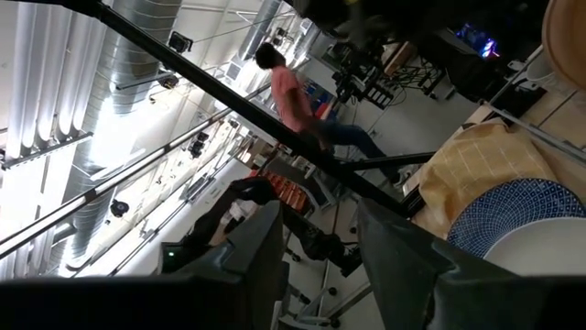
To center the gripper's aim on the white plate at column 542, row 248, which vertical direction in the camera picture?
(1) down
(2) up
(1)

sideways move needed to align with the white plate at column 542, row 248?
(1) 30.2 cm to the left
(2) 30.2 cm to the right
(2)

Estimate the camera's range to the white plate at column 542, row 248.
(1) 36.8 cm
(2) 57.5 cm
(1)

